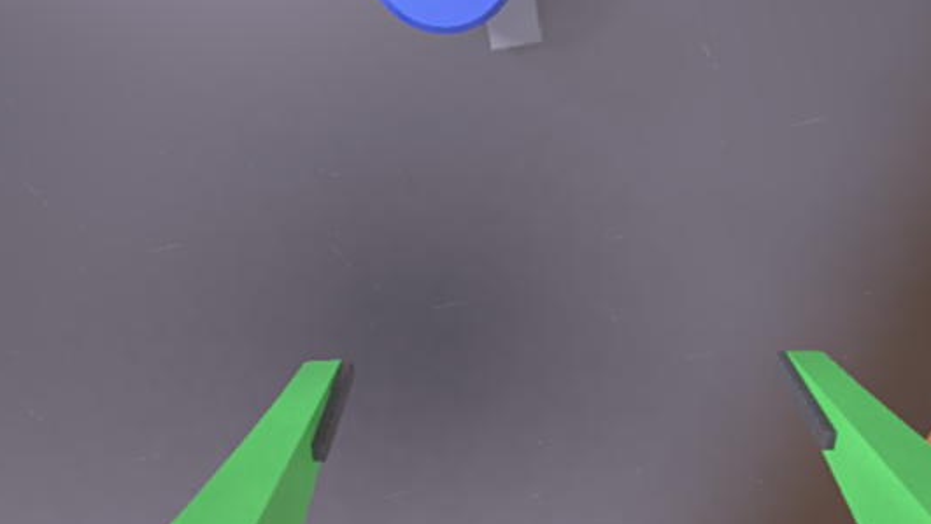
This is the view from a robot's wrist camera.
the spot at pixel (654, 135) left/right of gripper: right
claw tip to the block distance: 27.2 centimeters
